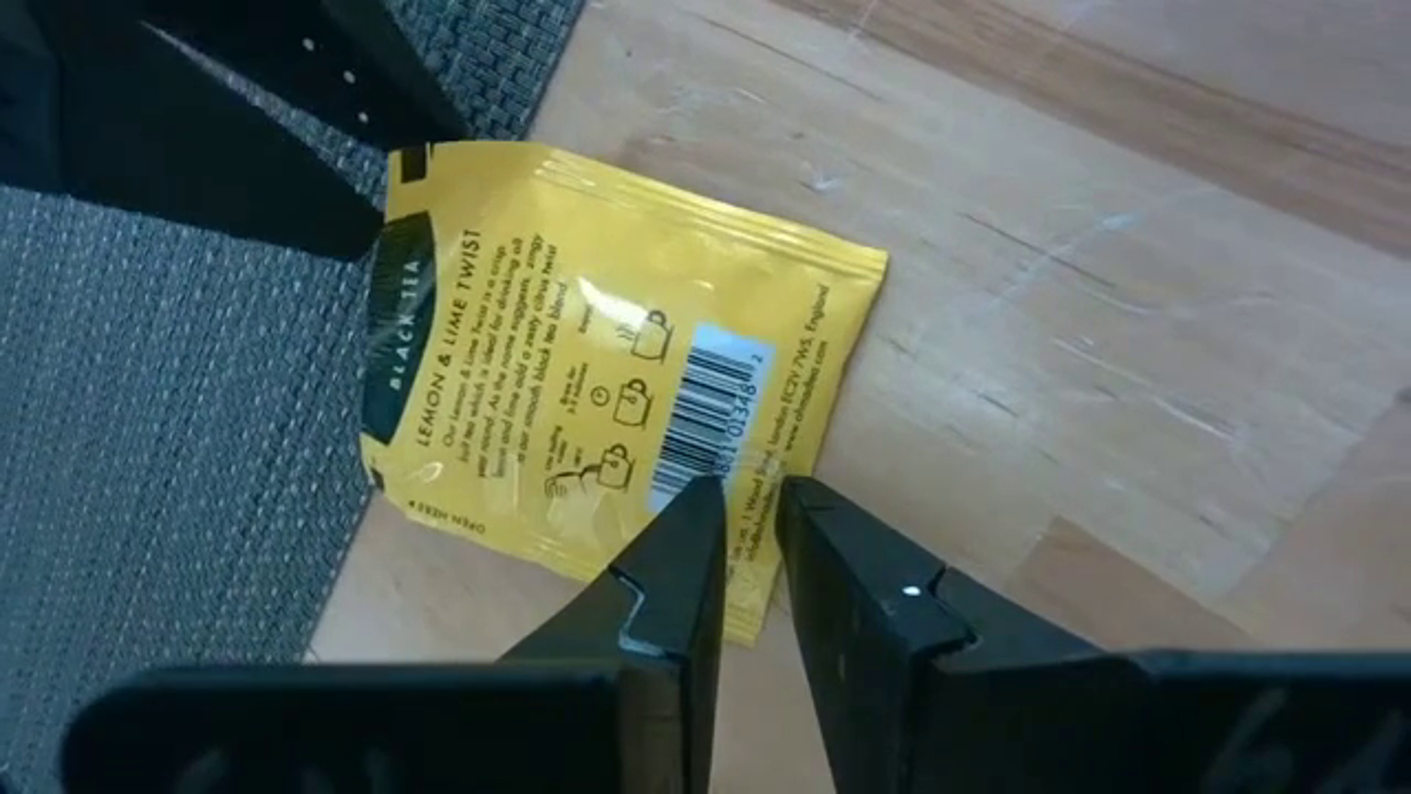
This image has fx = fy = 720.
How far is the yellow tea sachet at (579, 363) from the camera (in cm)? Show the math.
Physical size: about 7.9 cm
Endpoints: (369, 289), (820, 449)
Size in the image = sqrt((820 - 369)^2 + (449 - 289)^2) = 479 px
Depth = focal length * physical size / size in the image = 720 * 7.9 / 479 = 11.9 cm
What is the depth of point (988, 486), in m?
0.098
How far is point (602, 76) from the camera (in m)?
0.124
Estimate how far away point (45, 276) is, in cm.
21.9
